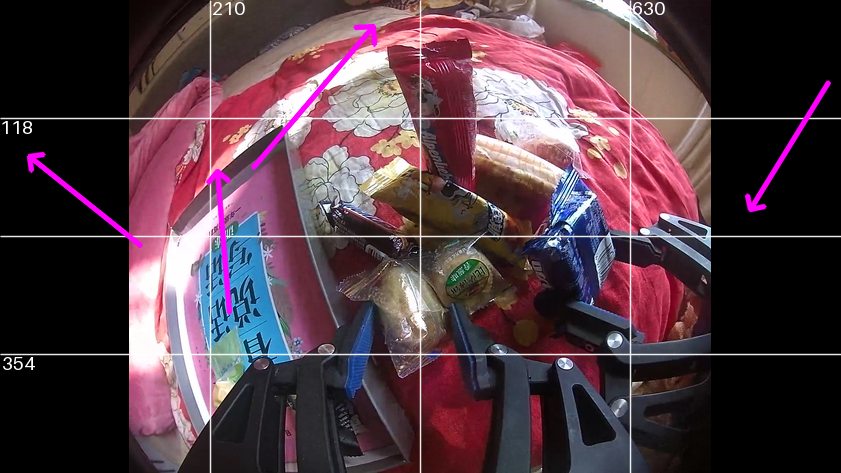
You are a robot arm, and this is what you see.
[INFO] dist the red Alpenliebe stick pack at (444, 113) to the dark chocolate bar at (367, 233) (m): 0.077
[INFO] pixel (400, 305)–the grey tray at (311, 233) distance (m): 0.080
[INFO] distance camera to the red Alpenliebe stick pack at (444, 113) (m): 0.082
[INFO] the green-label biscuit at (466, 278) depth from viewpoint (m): 0.106
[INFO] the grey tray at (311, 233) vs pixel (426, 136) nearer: pixel (426, 136)
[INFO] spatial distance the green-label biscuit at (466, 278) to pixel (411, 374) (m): 0.066
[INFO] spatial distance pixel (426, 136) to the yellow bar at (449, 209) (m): 0.038
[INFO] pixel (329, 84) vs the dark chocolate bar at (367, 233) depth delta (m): 0.114
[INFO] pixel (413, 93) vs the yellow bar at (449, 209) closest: pixel (413, 93)
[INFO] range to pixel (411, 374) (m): 0.118
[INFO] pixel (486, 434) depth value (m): 0.098
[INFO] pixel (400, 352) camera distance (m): 0.100
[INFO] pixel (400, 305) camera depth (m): 0.101
